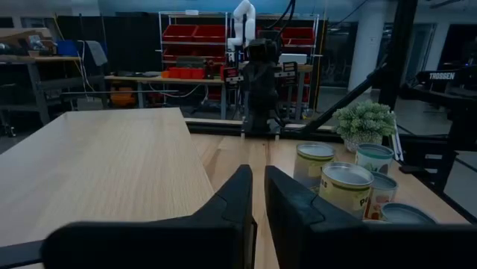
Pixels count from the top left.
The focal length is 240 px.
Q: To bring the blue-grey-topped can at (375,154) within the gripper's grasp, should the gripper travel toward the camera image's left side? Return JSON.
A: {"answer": "no"}
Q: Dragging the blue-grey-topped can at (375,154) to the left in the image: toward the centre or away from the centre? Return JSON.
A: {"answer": "toward the centre"}
